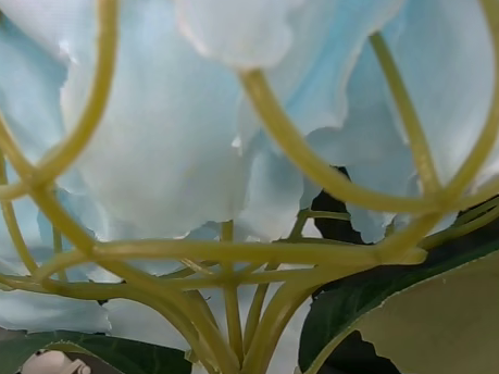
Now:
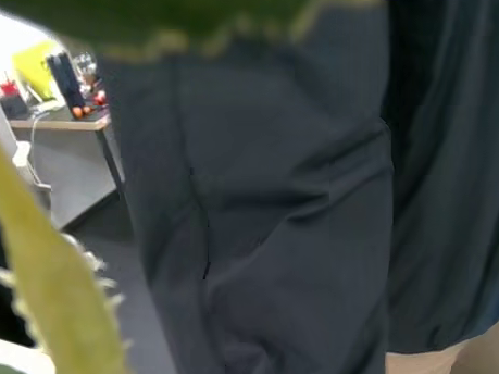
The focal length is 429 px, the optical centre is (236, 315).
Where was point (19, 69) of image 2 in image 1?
out of view
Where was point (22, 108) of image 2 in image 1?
out of view
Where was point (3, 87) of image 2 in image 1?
out of view
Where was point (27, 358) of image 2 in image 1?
out of view
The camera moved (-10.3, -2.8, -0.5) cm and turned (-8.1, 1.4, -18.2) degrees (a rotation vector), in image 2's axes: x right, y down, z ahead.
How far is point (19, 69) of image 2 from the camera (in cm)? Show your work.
In image 1: out of view, so can't triangulate
Depth ≈ 196.2 cm
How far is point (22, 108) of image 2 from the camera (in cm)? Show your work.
In image 1: out of view, so can't triangulate
Depth ≈ 197.1 cm
